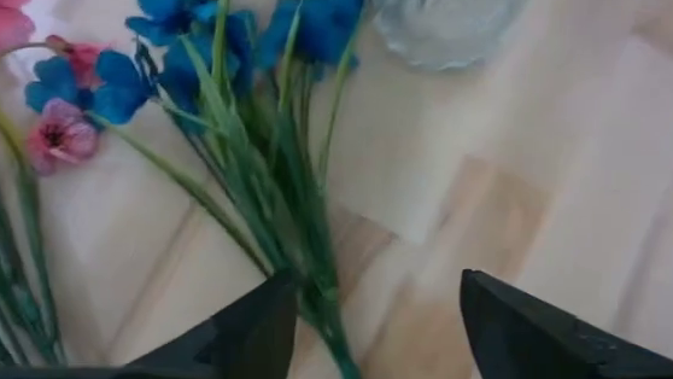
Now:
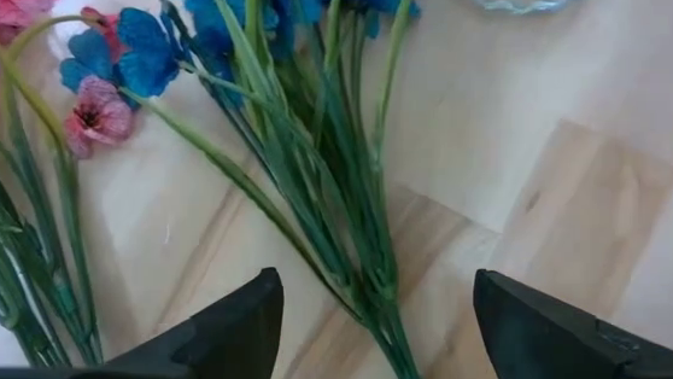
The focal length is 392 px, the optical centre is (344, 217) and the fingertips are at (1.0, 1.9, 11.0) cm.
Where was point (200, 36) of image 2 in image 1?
[168, 74]
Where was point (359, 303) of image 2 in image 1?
[306, 305]
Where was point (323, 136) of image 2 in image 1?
[277, 165]
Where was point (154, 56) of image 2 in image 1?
[127, 89]
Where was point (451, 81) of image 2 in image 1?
[383, 122]
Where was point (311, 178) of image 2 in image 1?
[266, 199]
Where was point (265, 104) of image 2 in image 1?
[229, 137]
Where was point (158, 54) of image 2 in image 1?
[130, 88]
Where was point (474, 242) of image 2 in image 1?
[399, 252]
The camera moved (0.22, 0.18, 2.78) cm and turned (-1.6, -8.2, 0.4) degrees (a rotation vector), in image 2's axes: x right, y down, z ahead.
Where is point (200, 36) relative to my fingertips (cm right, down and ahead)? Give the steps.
In image 1: (168, 74)
Lens distortion: small
Without the rotation = (168, 74) rotated by (1.6, 8.2, -0.4) degrees = (229, 70)
Shift in y = 70 − 36 = 34 px
Pixels from centre = 70 − 217 = -147 px
Depth = (focal length × move down − pixels from centre × move ahead) / shift = (392 × 0.18 − (-147) × 2.78) / 34 = (70.56 − (-408.66)) / 34 = 479.22 / 34 = 14.1 cm
Right of the camera = (x − centre x) × depth / focal length = (200 − 344) × 14.1 / 392 = -5.2 cm
Down from the camera = (y − centre y) × depth / focal length = (36 − 217) × 14.1 / 392 = -6.5 cm
Offset = (right, down, depth) − fingertips = (-5.2, -6.5, 14.1) − (1.0, 1.9, 11.0) = (-6.2, -8.4, 3.1) cm
Would closing now pinch that exact spot? no
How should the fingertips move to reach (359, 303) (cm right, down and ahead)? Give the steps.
In image 1: (306, 305)
Lens distortion: small
Without the rotation = (306, 305) rotated by (1.6, 8.2, -0.4) degrees = (363, 293)
Shift in y = 293 − 303 = -10 px
Pixels from centre = 293 − 217 = 76 px
Depth = (focal length × move down − pixels from centre × move ahead) / shift = (392 × 0.18 − 76 × 2.78) / (-10) = (70.56 − 211.28) / (-10) = -140.72 / (-10) = 14.1 cm
Right of the camera = (x − centre x) × depth / focal length = (359 − 344) × 14.1 / 392 = 0.5 cm
Down from the camera = (y − centre y) × depth / focal length = (303 − 217) × 14.1 / 392 = 3.1 cm
Offset = (right, down, depth) − fingertips = (0.5, 3.1, 14.1) − (1.0, 1.9, 11.0) = (-0.5, 1.2, 3.1) cm
Would closing now pinch that exact spot? no
